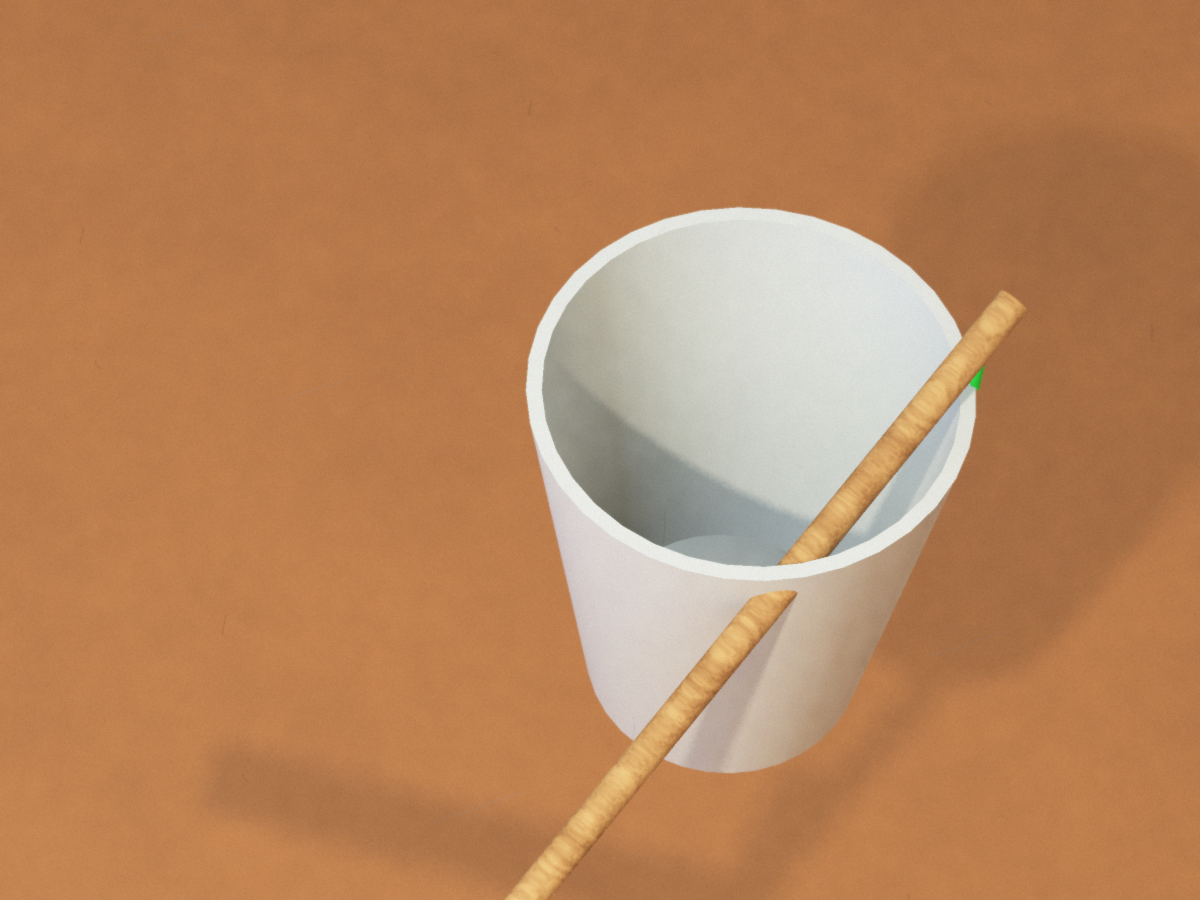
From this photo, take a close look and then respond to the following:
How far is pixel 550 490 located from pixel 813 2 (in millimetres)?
641

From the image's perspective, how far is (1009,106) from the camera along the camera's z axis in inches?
46.31

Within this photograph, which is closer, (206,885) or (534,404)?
(534,404)

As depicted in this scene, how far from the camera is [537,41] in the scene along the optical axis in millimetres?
1189

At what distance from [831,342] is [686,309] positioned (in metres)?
0.031

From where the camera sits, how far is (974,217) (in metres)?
1.147

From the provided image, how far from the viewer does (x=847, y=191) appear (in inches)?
45.37

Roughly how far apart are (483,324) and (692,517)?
0.438 metres

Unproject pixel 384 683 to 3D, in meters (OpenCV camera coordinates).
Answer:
(-0.072, 0.078, 1.035)

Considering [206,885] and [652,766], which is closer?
[652,766]

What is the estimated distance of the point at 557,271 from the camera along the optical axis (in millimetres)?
1130

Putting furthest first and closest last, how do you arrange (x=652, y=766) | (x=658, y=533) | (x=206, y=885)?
(x=206, y=885) → (x=658, y=533) → (x=652, y=766)

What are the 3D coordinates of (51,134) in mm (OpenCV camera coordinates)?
(-206, -119, 1160)

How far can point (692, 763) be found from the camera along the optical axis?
663 mm

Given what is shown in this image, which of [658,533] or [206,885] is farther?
[206,885]

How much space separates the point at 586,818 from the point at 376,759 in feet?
1.487

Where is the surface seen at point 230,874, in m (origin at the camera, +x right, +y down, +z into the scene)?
(-0.119, 0.137, 0.996)

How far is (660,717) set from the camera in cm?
57.5

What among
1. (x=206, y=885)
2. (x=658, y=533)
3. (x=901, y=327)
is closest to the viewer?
(x=901, y=327)

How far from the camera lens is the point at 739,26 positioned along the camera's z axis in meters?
1.195

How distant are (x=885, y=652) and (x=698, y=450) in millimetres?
389

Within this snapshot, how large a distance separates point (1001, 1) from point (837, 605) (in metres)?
0.657

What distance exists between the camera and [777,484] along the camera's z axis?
2.219ft
